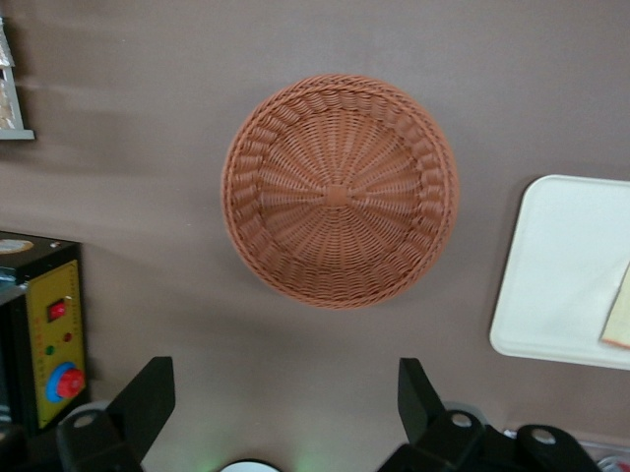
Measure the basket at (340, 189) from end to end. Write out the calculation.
Physical size ~ 28.7 cm
Endpoints: (222, 191), (458, 191)
Apparent size = 458 - 222 = 236 px
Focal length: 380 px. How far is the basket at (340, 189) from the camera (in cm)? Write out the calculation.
Depth = focal length * physical size / apparent size = 380 * 28.7 / 236 = 46.2 cm
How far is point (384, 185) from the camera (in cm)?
50.4
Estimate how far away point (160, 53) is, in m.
0.494
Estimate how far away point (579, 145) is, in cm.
48.1
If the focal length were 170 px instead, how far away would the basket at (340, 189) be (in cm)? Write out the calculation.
Depth = focal length * physical size / apparent size = 170 * 28.7 / 236 = 20.7 cm
